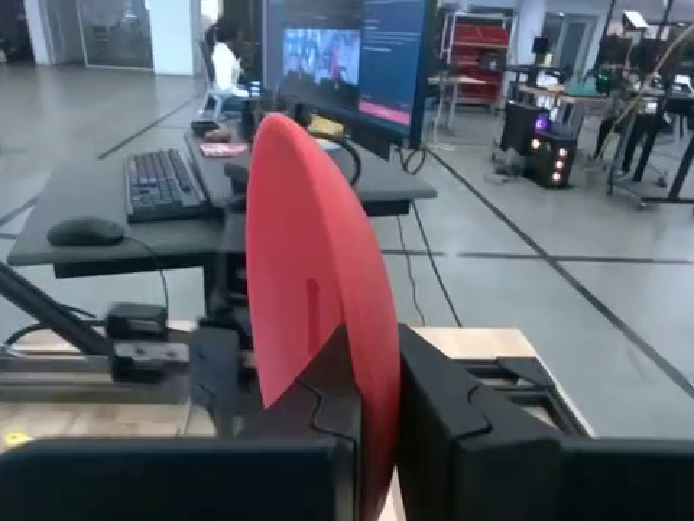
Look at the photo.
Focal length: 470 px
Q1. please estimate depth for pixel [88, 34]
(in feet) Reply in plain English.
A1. Pixel [88, 34] sits about 18.2 feet away.

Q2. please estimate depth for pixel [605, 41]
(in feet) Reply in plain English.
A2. Pixel [605, 41] sits about 15.0 feet away.

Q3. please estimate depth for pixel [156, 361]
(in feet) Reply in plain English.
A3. Pixel [156, 361] sits about 1.0 feet away.

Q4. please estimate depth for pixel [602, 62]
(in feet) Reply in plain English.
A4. Pixel [602, 62] sits about 14.9 feet away.

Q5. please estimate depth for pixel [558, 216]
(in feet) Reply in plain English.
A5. Pixel [558, 216] sits about 12.6 feet away.

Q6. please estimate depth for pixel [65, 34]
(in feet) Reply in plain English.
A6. Pixel [65, 34] sits about 18.1 feet away.

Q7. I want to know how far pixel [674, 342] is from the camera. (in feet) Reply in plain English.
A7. About 7.9 feet.

